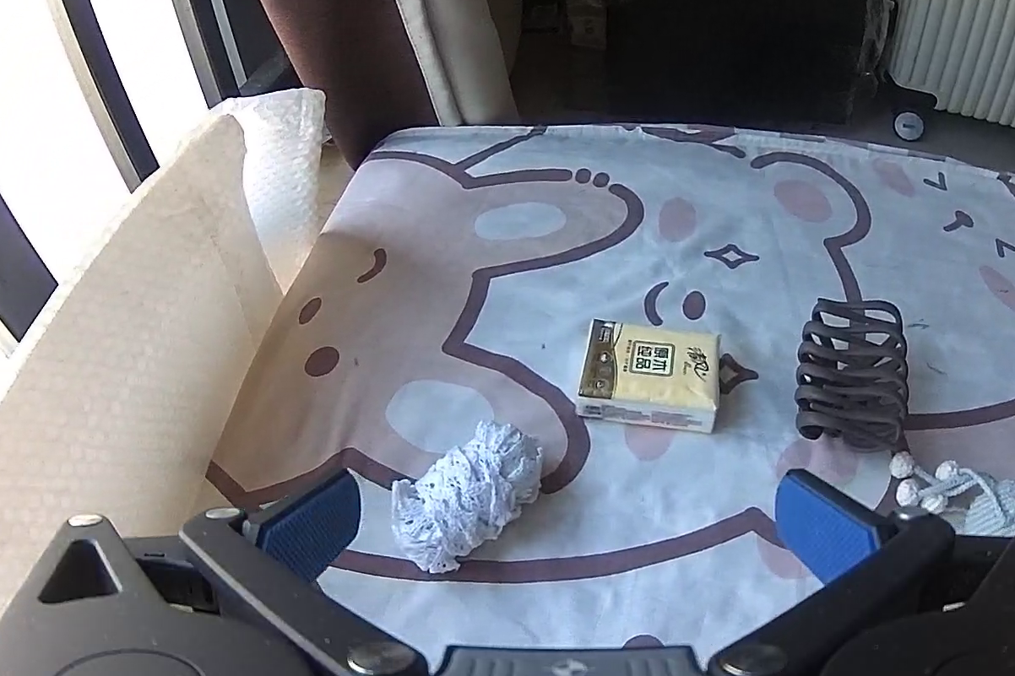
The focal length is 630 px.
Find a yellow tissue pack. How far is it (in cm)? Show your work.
Position in the image: (648, 375)
Edge pixels: (582, 368), (721, 385)
Span in pixels = sqrt((721 - 582)^2 + (385 - 368)^2) = 140 px
Actual span ≈ 7.4 cm
Depth = focal length * actual span / span in pixels = 630 * 7.4 / 140 = 33.3 cm
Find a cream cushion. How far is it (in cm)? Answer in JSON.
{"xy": [105, 354], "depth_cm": 24.6}
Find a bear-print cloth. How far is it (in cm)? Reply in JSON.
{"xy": [739, 253], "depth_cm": 42.6}
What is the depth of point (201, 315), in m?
0.314
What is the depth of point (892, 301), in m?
0.394
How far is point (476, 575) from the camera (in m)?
0.289
